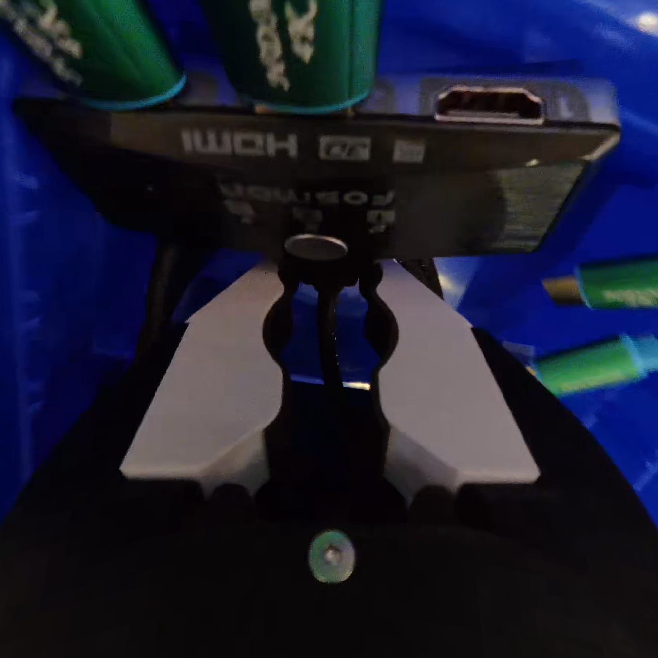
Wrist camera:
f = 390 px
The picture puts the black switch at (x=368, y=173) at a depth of 7.3 cm.
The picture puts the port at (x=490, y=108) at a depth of 6.7 cm.
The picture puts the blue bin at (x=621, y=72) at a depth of 5.9 cm.
